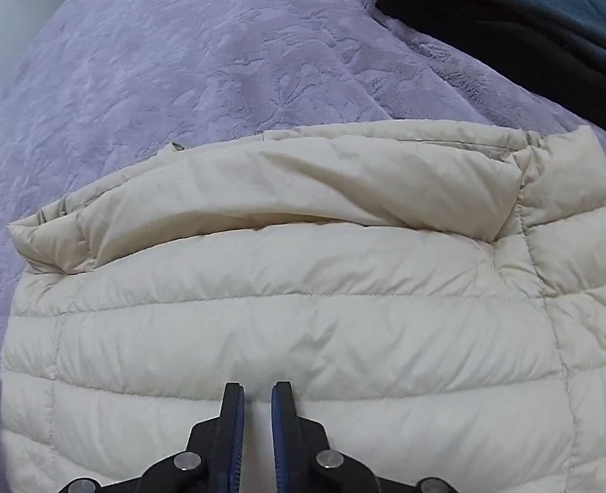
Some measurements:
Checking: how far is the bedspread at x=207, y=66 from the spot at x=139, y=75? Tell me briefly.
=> Just about 10.7 cm.
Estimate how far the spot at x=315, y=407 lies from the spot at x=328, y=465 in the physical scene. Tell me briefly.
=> 4.7 cm
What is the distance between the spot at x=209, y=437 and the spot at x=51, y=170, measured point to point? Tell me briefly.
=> Roughly 39.3 cm.
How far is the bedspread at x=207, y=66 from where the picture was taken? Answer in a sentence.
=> I'd say 32.9 cm.
